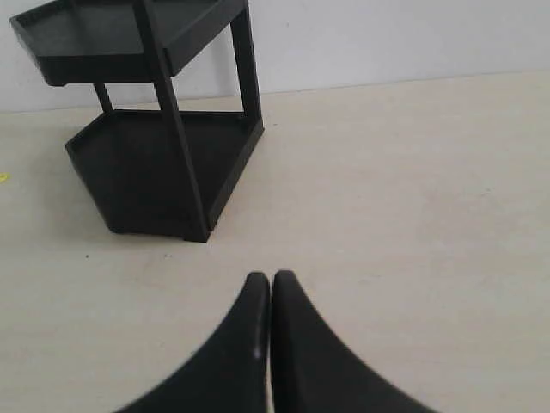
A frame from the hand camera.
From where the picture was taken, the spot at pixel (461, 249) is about 361 mm away.
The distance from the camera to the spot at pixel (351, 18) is 608 mm.
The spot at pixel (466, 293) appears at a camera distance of 324 mm.
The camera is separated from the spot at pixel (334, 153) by 507 mm.
